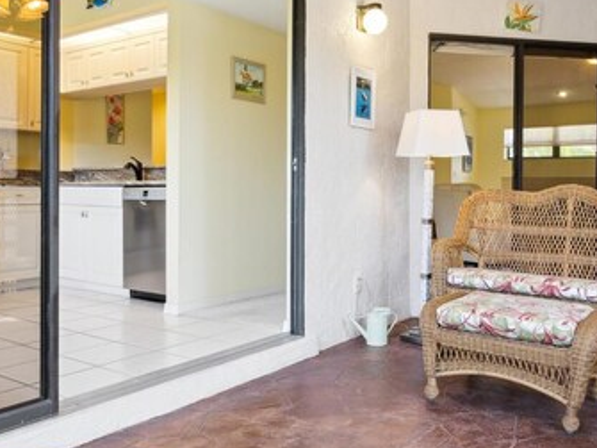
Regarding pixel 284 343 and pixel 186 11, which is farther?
pixel 186 11

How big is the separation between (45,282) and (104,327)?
5.68 ft

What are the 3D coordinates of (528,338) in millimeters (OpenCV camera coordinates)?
(1027, 502, 2525)

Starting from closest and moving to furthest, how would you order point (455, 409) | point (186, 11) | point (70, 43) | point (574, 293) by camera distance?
point (455, 409) < point (574, 293) < point (186, 11) < point (70, 43)

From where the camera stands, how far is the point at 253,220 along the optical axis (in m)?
5.00

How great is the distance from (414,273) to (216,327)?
64.9 inches

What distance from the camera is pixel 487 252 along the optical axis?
3.81 m

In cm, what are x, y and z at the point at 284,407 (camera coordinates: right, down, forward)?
(-6, 84, 269)

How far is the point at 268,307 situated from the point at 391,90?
6.41 ft

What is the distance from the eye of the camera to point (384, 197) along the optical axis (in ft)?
13.8

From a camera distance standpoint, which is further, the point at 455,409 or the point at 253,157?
the point at 253,157

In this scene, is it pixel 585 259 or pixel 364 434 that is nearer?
pixel 364 434

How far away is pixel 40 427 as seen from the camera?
7.13 ft

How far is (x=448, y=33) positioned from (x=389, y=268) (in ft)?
6.44

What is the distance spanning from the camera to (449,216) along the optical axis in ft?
20.3

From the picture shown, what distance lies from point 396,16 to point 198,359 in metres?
2.90

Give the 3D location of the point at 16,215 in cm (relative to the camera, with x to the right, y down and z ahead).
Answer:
(-149, -6, 309)

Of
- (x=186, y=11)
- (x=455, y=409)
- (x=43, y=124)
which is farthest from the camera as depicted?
(x=186, y=11)

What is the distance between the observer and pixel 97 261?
5.13 meters

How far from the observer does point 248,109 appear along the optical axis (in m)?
4.91

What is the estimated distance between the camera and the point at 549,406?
2.70m

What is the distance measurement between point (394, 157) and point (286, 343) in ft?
5.65

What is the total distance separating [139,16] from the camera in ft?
15.1
